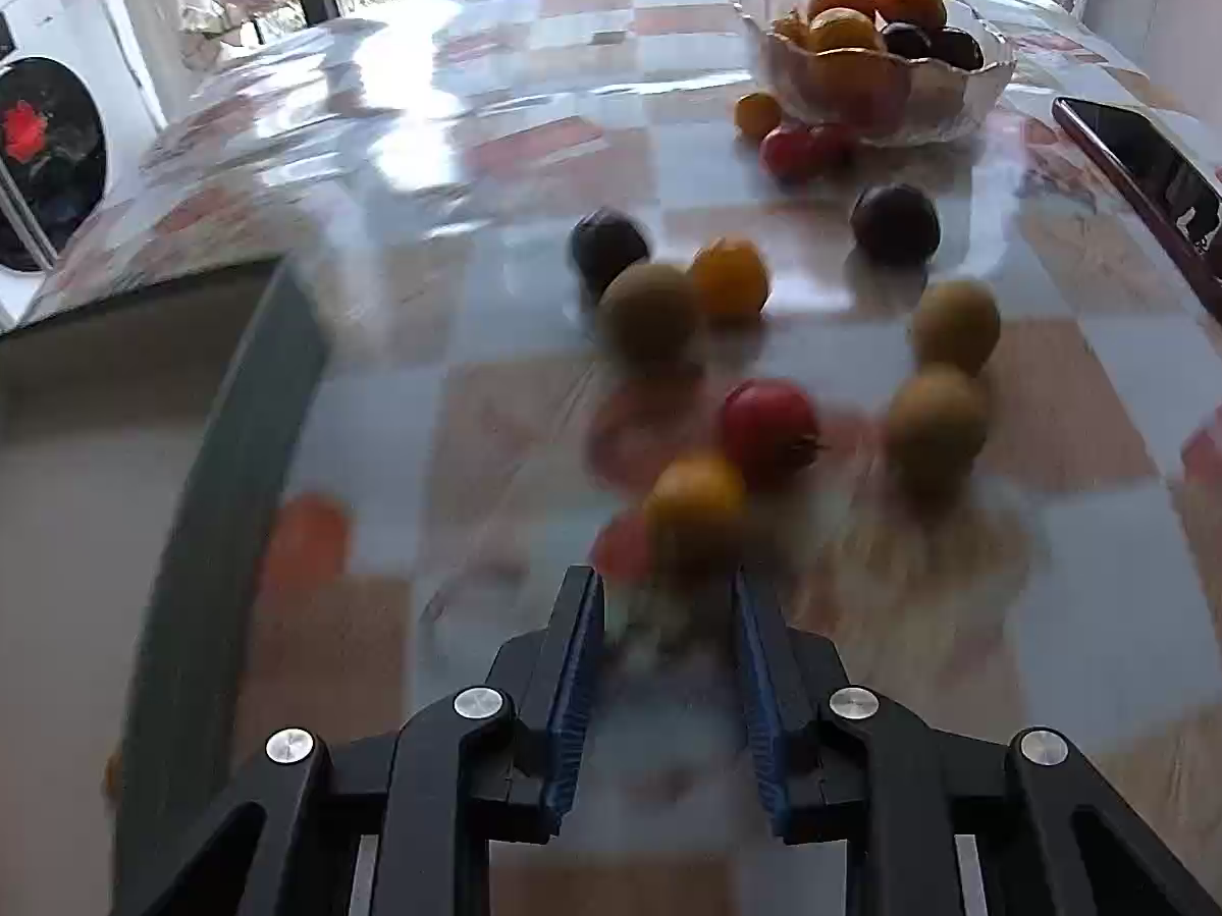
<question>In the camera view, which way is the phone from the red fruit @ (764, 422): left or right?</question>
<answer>right</answer>
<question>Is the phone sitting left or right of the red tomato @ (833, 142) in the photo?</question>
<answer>right</answer>
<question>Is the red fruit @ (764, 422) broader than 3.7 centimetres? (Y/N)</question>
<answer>N</answer>
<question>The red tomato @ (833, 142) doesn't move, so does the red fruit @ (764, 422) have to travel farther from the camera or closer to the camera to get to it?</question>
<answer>farther</answer>
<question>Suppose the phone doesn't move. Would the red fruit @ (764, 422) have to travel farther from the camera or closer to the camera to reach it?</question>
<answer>farther</answer>
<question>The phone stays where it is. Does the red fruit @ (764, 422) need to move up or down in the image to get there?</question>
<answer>up</answer>
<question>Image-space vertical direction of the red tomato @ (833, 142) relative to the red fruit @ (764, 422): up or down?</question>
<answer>up</answer>
